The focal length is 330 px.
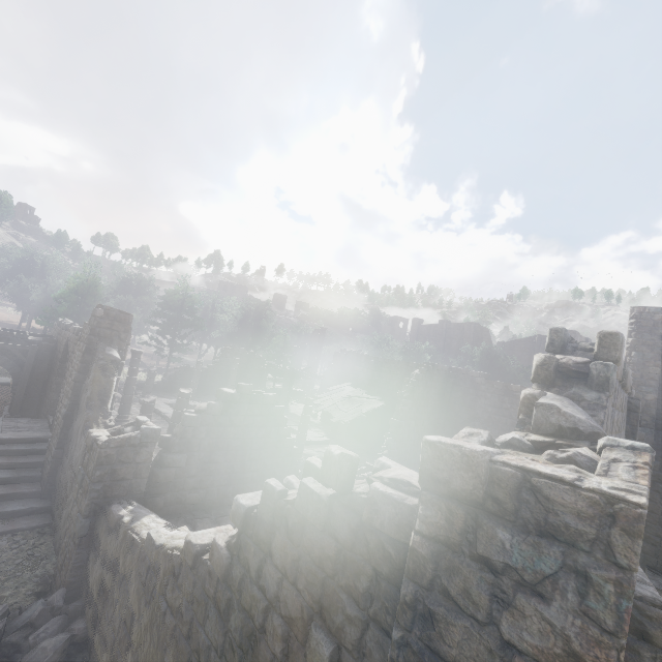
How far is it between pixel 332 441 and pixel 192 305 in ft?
77.5

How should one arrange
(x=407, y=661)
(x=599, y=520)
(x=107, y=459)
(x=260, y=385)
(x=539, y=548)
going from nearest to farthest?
1. (x=599, y=520)
2. (x=539, y=548)
3. (x=407, y=661)
4. (x=107, y=459)
5. (x=260, y=385)

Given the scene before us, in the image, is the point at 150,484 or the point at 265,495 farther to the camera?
the point at 150,484

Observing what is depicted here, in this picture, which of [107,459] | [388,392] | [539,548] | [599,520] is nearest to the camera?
[599,520]

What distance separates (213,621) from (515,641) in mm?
4493

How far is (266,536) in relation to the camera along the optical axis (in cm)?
433

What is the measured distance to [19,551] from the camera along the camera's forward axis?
9.99 metres

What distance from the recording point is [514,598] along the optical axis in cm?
213

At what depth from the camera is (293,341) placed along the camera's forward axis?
222 ft

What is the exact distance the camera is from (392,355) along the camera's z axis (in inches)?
1613

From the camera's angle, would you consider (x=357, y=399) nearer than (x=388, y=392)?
Yes

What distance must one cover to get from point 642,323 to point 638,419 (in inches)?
445

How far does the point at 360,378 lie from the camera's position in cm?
2839

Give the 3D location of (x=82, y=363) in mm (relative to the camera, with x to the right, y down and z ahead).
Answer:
(-9365, 1227, 12461)

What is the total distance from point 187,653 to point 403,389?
16.6 metres

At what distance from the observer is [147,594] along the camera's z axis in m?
6.14

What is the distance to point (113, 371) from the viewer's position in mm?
12406

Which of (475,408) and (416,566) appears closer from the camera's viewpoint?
(416,566)

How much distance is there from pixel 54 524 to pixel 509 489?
14865 millimetres

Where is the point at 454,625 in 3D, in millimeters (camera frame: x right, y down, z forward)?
(873, 2079, 2338)

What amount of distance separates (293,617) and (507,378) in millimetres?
34200

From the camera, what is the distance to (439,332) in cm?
4834

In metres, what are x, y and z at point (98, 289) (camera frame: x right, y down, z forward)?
(-19.95, -3.60, 28.44)
